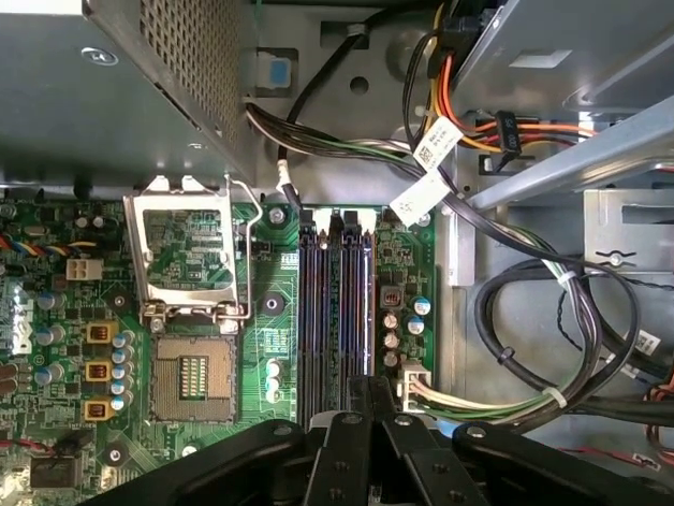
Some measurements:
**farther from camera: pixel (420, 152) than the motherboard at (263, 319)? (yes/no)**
no

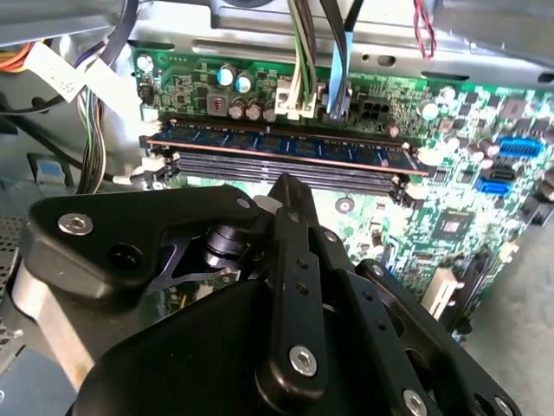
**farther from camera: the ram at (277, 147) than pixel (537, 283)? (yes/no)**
no

